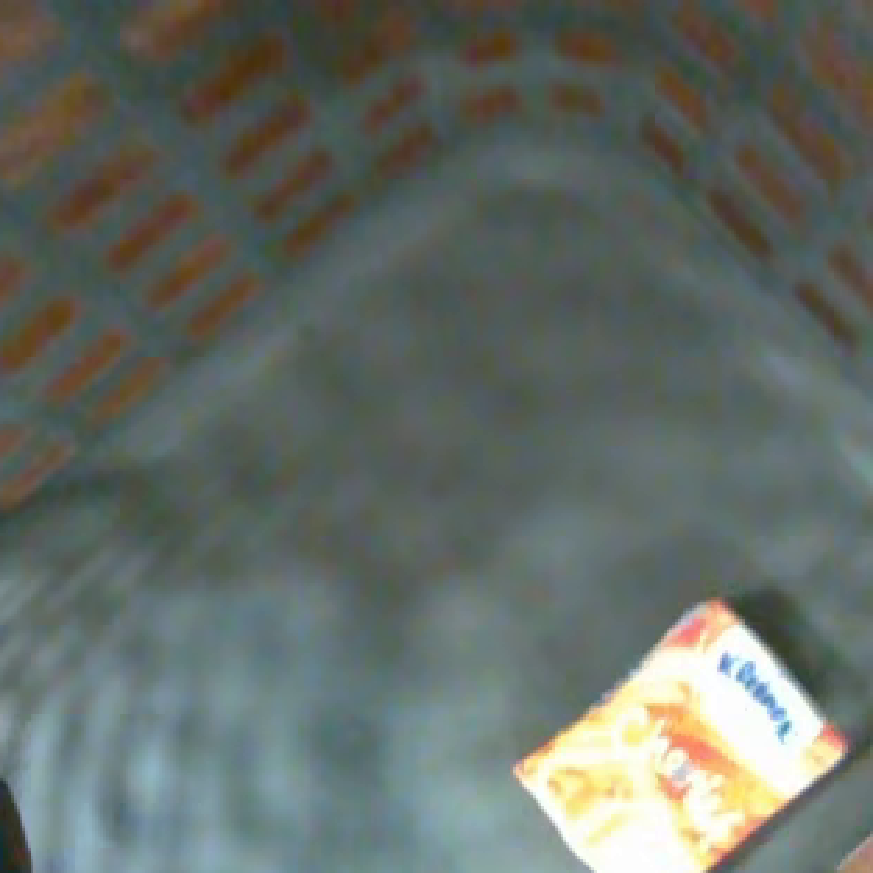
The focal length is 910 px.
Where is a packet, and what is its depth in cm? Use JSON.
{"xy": [704, 743], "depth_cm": 24.0}
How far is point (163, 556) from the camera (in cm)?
27.8
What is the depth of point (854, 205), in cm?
21.3
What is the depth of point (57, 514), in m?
0.274
